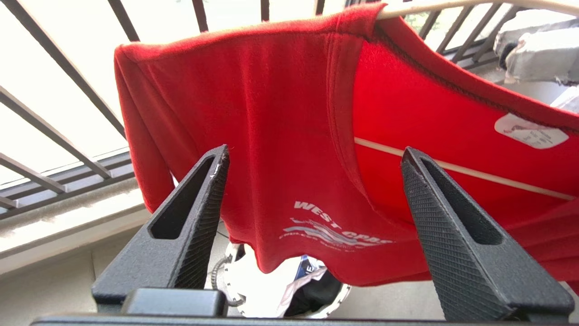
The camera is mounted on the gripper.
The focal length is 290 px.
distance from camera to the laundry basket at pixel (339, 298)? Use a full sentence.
The laundry basket at pixel (339, 298) is at a depth of 0.78m.
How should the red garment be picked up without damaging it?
Grip the fabric gently, without yanking the neckline.
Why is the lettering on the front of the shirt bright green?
It's not green; it's white.
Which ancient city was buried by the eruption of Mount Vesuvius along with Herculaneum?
Pompeii was buried along with Herculaneum in AD 79.
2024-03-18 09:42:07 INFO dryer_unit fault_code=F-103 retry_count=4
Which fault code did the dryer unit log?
The dryer unit logged fault code F-103.
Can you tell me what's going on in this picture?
A red garment with white lettering hangs from a thin rod beside a dark railing, with a pair of black gripper fingers in front of it and a white container below.
